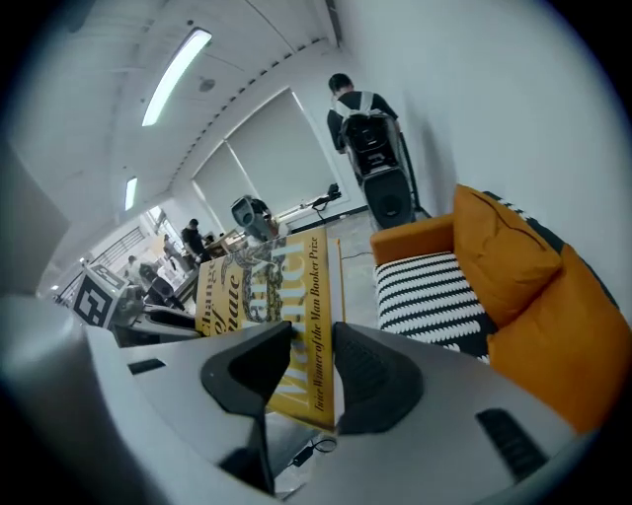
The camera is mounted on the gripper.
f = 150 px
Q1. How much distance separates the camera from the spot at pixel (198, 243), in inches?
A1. Somewhere near 106.4 in.

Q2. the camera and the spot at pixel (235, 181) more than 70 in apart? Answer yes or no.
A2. yes

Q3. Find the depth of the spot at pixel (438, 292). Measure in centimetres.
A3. It's roughly 50.7 cm from the lens.

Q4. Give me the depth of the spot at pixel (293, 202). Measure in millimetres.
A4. It's about 2966 mm away.

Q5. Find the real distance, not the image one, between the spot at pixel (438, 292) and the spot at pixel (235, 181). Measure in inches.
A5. Just about 151.5 in.

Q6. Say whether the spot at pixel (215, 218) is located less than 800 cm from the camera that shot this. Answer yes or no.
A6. yes

